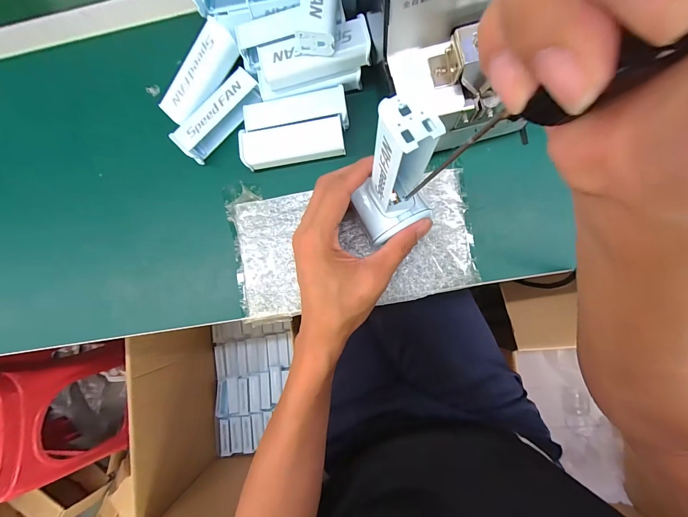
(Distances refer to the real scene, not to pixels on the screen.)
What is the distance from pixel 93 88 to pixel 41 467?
0.852 m

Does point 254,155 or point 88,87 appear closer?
point 254,155

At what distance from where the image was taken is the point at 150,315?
0.884 metres

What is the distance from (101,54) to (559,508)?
39.01 inches

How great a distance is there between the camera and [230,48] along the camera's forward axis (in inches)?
11.94

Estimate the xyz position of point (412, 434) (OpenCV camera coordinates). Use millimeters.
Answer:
(84, 218, 393)

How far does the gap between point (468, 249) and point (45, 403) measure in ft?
3.276

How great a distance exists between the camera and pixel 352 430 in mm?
425

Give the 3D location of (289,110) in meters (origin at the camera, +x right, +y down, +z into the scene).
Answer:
(-0.055, -0.151, 0.325)

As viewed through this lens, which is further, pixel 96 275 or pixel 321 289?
pixel 96 275

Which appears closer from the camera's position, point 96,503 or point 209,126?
point 209,126

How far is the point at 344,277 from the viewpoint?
0.248 meters

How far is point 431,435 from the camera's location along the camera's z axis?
0.382 metres

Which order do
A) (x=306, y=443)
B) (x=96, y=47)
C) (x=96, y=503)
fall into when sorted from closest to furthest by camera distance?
(x=306, y=443) < (x=96, y=47) < (x=96, y=503)

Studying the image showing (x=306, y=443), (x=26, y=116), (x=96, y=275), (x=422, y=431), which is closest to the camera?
(x=306, y=443)

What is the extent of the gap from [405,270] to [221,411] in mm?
881

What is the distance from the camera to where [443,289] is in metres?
0.303

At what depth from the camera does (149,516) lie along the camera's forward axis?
66.1cm

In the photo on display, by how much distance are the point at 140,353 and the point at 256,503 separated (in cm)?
52.0

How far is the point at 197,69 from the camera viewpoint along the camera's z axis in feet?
1.016

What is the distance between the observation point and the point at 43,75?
568 mm

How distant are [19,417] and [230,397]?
44.8 centimetres

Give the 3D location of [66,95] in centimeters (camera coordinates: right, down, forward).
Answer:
(-53.3, -31.3, 61.0)
